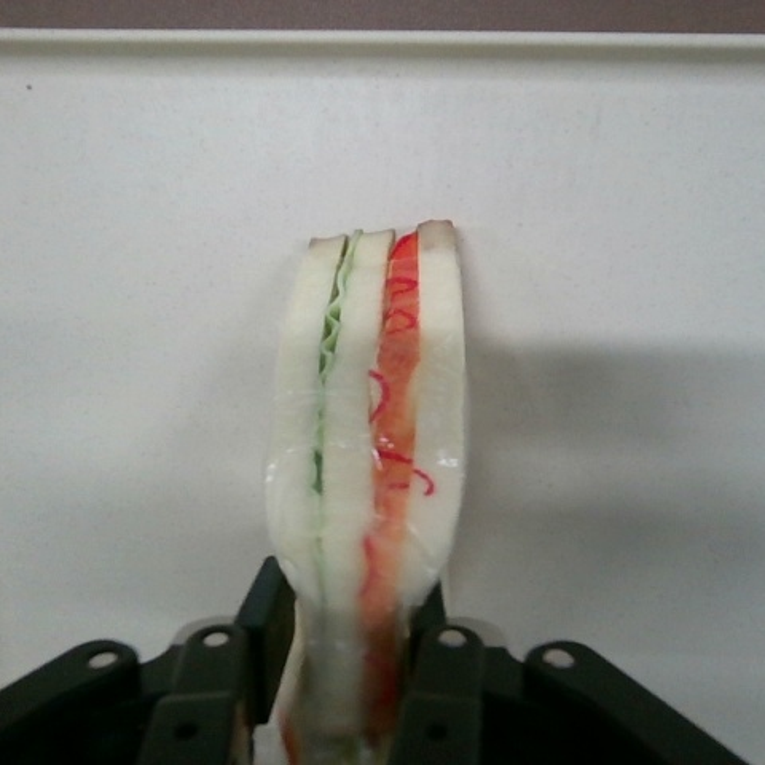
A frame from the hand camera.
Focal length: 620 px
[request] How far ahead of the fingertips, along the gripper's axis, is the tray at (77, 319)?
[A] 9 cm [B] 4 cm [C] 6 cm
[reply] C
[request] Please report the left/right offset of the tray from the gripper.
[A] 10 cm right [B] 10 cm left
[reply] B
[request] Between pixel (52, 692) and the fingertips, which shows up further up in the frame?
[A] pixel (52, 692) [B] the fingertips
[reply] B
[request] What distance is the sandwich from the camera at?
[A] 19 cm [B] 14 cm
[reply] B
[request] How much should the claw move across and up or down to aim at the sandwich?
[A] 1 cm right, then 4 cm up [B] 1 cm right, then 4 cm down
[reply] A
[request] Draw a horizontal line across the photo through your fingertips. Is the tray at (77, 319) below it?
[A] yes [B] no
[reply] B
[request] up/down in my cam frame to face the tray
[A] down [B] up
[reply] B
